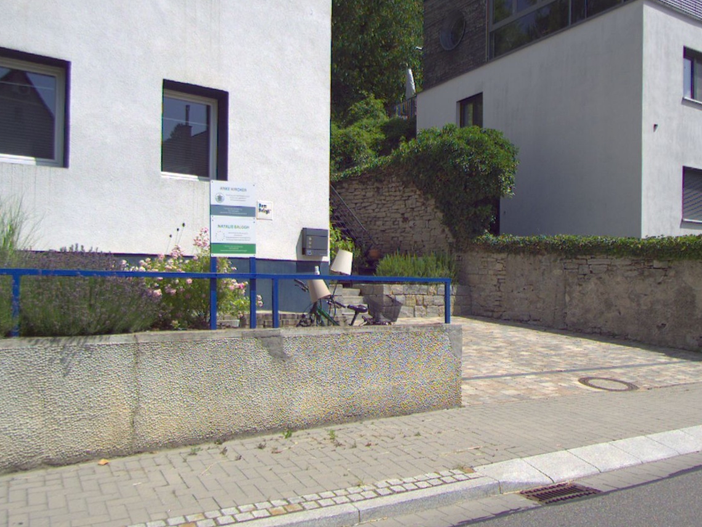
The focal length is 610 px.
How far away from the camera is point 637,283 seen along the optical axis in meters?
11.5

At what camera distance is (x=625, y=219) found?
14031 mm

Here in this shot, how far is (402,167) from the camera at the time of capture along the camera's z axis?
1510 centimetres

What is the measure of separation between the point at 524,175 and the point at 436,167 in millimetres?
3834

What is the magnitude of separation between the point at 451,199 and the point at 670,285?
16.6 ft

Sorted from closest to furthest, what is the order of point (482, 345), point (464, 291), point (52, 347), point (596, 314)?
point (52, 347) < point (482, 345) < point (596, 314) < point (464, 291)

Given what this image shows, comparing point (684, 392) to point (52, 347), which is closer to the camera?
point (52, 347)

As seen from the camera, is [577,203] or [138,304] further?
[577,203]

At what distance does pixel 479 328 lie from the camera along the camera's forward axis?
1132 centimetres

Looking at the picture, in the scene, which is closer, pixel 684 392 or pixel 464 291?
pixel 684 392

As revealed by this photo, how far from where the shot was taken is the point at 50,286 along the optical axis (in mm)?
4343

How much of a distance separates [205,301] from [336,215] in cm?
1154

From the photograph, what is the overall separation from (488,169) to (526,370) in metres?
6.85

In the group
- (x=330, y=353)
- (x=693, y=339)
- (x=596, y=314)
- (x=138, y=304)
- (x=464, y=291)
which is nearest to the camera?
(x=138, y=304)

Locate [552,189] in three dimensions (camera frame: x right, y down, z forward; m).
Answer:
(5.32, -1.86, 15.87)

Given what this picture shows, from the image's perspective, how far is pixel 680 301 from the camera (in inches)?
431

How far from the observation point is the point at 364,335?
5680 mm

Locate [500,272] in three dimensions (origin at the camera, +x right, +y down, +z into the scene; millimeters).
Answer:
(3361, 183, 13546)

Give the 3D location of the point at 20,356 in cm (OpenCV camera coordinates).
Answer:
(-217, 59, 402)

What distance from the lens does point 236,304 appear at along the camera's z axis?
18.8 ft

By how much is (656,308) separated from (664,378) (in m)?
3.64

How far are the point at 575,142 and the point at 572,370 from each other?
866 centimetres

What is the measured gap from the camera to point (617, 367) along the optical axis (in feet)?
28.4
